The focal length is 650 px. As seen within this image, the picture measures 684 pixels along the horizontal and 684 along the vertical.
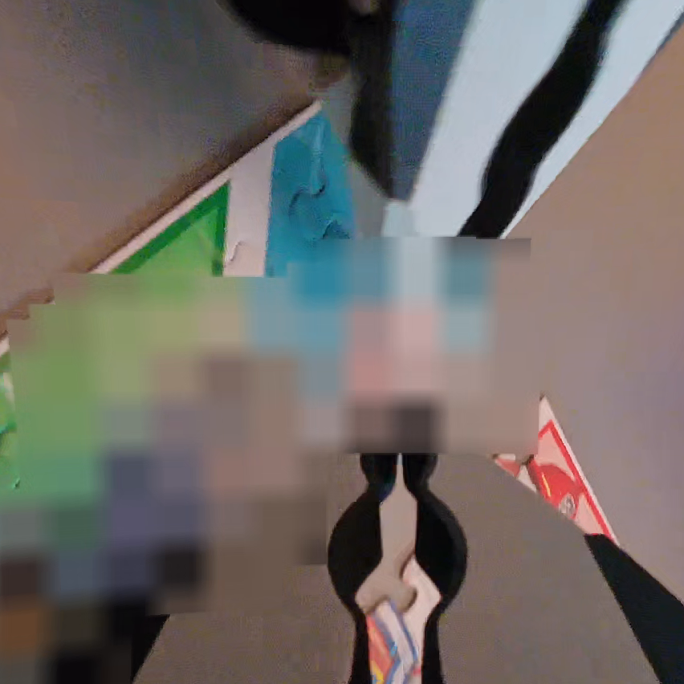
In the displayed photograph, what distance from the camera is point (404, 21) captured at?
83 mm

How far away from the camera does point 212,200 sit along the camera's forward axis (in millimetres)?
160

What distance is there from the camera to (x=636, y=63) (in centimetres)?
13.8

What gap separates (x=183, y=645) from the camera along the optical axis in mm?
73

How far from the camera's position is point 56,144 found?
144mm
